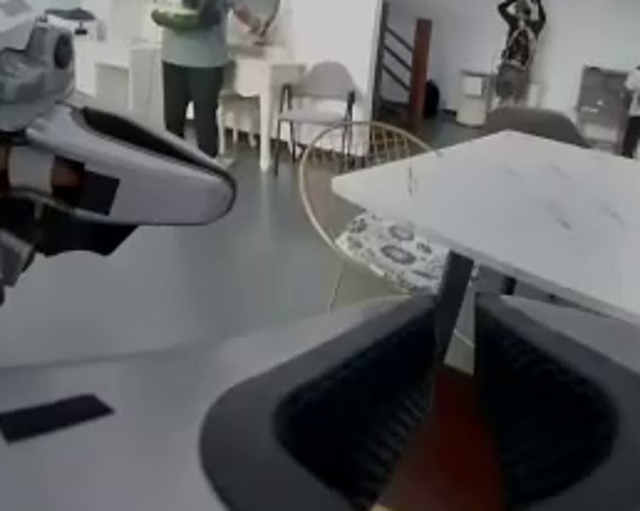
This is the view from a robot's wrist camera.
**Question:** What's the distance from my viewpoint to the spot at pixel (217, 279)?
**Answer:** 167 centimeters

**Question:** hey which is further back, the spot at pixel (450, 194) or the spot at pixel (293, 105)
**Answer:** the spot at pixel (293, 105)

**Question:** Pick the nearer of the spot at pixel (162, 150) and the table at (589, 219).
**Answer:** the spot at pixel (162, 150)

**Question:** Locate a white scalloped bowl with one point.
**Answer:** not in frame

